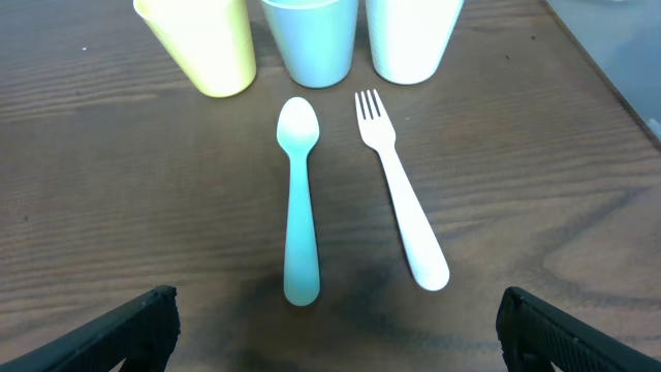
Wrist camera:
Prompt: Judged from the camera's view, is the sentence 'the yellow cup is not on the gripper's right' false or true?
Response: True.

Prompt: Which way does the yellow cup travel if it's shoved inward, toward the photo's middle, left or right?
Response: Right.

